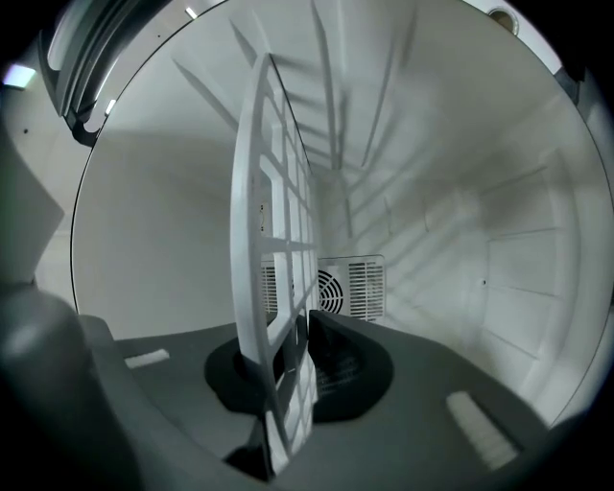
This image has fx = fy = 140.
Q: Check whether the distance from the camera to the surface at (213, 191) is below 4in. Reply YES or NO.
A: NO
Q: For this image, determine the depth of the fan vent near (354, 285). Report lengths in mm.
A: approximately 188mm
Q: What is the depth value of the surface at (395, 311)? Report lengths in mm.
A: approximately 180mm
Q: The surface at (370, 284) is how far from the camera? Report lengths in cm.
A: approximately 18.6cm
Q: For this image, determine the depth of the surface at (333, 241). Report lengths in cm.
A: approximately 19.6cm
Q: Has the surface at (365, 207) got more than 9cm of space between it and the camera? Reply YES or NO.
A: YES
